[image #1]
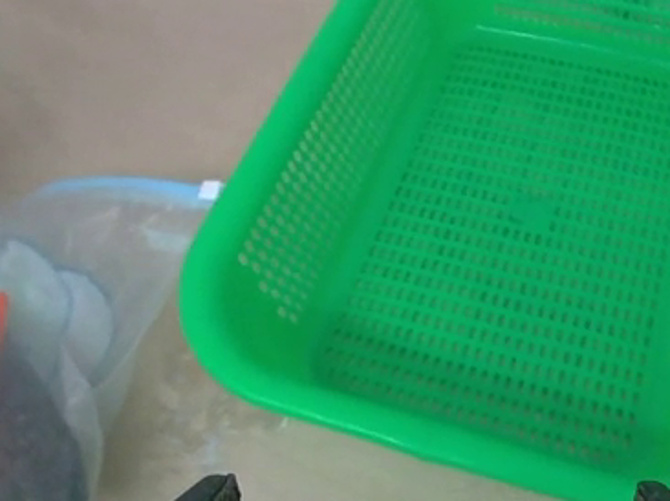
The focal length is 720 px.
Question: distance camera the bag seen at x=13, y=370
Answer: 37.9 centimetres

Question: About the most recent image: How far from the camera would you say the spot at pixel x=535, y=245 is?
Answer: 41.7 centimetres

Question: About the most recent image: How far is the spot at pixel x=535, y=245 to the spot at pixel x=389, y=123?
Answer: 12.4 centimetres

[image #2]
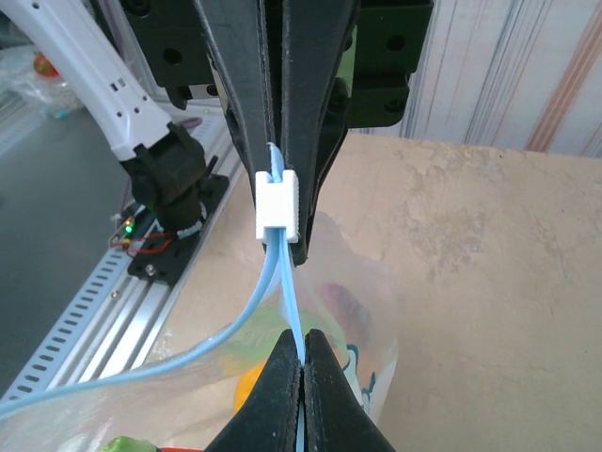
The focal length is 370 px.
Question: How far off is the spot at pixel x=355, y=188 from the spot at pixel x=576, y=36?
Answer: 37.1 centimetres

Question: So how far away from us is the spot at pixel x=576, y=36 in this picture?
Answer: 51.5 centimetres

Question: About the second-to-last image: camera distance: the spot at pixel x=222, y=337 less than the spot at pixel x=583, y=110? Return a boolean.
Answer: true

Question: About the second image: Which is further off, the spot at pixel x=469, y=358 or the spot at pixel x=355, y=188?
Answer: the spot at pixel x=355, y=188

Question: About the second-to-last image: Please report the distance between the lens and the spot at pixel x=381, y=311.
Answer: 41.0 centimetres

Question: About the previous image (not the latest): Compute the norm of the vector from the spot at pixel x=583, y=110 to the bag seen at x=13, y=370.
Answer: 37.1 centimetres

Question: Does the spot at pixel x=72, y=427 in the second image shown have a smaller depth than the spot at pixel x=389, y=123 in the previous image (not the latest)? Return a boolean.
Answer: true

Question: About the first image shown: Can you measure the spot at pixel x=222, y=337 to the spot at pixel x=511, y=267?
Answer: 18.2 centimetres

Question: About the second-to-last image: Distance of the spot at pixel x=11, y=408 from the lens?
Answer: 36.6 centimetres

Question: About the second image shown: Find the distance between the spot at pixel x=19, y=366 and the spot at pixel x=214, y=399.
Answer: 22.9 centimetres

